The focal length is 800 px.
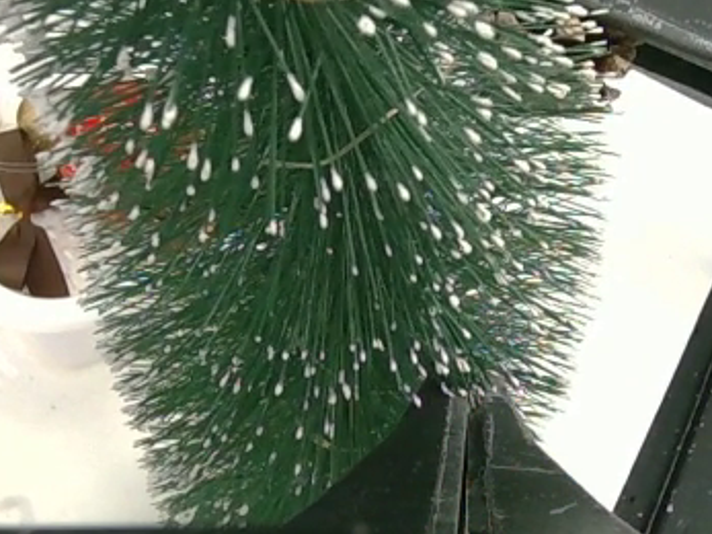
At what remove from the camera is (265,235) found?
0.143 m

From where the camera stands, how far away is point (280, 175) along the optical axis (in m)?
0.136

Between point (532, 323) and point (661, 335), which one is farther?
point (661, 335)

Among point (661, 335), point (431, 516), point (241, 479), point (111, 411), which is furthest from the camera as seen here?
point (661, 335)

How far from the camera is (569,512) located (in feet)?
0.266

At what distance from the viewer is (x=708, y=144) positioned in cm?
67.8

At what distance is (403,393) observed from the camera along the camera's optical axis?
150mm

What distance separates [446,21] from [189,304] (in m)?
0.070

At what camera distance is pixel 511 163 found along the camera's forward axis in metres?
0.144

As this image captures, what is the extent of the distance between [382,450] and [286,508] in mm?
67

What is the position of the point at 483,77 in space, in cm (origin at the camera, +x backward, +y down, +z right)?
(-13.6, -3.2, 2.2)

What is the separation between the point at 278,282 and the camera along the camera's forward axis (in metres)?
0.146

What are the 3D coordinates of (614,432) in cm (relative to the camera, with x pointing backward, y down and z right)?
(-46.9, 10.0, 15.7)

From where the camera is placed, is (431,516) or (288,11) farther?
(288,11)

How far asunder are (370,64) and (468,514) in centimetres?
7.1

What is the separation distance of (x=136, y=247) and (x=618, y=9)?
0.330ft

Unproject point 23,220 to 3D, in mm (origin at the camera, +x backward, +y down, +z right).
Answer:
(-447, -24, -173)

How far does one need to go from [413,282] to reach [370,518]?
2.55 inches

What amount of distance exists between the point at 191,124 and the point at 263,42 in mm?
19

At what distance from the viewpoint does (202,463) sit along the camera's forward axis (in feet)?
0.556

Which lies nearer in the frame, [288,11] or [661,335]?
[288,11]

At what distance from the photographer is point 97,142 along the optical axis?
0.140 metres

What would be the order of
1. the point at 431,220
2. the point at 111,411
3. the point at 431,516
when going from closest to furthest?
the point at 431,516 < the point at 431,220 < the point at 111,411
